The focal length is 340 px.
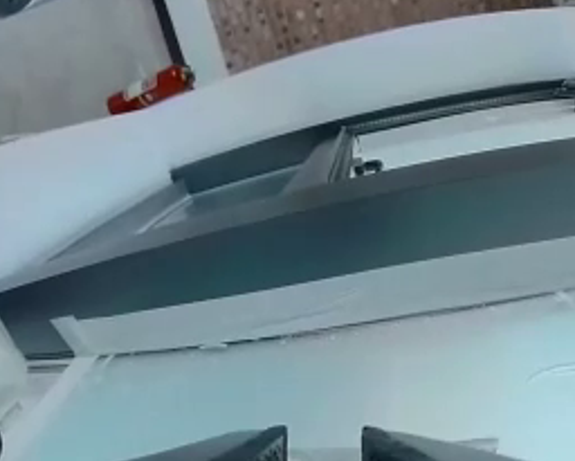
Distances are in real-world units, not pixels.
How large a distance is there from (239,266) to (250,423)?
0.136m

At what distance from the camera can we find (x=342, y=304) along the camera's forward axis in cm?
30.0

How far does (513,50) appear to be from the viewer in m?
0.956

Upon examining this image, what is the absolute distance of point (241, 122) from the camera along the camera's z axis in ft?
4.193

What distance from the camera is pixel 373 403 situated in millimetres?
218

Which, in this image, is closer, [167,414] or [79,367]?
[167,414]

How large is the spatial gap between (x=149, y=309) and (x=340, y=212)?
0.230 metres

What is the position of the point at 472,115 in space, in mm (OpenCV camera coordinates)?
(589, -382, 978)

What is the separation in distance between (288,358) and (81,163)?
3.204ft

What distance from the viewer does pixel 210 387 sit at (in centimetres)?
29.0

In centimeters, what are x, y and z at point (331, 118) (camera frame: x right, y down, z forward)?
(15.4, -40.9, 119.8)

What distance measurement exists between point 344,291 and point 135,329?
9.55 inches

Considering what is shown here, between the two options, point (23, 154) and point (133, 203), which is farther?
point (133, 203)

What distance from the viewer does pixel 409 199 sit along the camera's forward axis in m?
0.250

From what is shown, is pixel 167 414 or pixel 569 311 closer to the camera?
pixel 569 311

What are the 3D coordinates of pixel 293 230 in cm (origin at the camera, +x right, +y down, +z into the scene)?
(0.4, 0.0, 28.3)

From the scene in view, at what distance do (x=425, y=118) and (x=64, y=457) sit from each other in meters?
1.188

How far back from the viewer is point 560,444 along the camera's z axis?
13.6 cm

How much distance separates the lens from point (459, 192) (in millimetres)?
238

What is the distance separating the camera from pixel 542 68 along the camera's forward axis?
94.9 cm

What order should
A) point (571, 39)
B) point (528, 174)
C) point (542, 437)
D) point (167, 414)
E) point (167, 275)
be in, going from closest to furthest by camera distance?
point (542, 437)
point (528, 174)
point (167, 414)
point (167, 275)
point (571, 39)

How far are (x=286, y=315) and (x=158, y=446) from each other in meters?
0.162

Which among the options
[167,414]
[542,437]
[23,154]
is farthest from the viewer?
[23,154]
